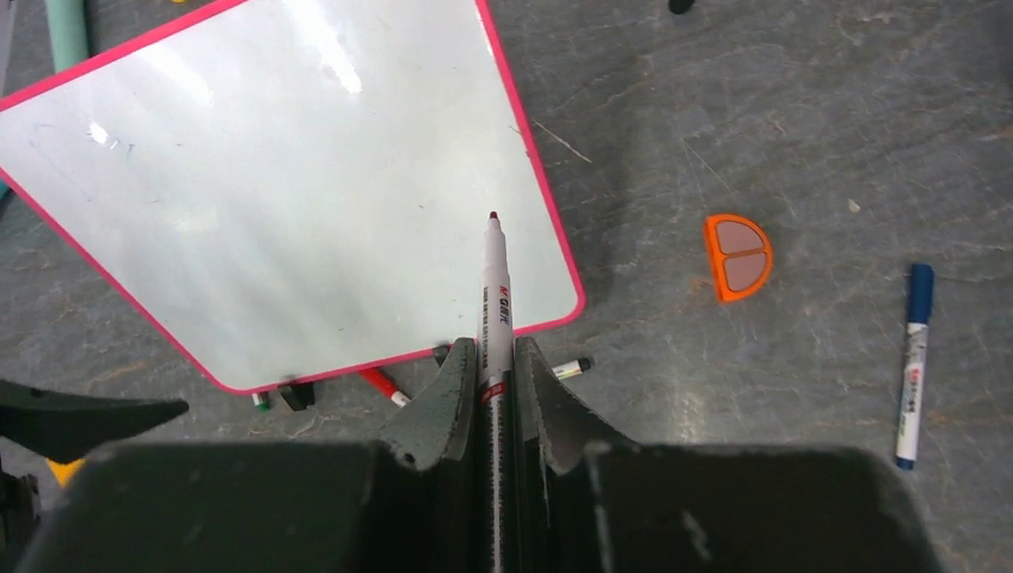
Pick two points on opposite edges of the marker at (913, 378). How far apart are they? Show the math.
True size ≈ 14.2 cm
Edges: (906, 469), (923, 264)
Apparent size = √((923 - 906)² + (469 - 264)²) = 206 px
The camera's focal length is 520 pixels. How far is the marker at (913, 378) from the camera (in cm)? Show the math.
Depth = focal length · true size / apparent size = 520 · 14.2 / 206 = 35.8 cm
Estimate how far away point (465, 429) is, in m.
0.087
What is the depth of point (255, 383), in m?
0.471
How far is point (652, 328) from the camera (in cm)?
41.0
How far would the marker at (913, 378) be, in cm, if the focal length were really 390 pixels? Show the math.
Depth = focal length · true size / apparent size = 390 · 14.2 / 206 = 26.9 cm
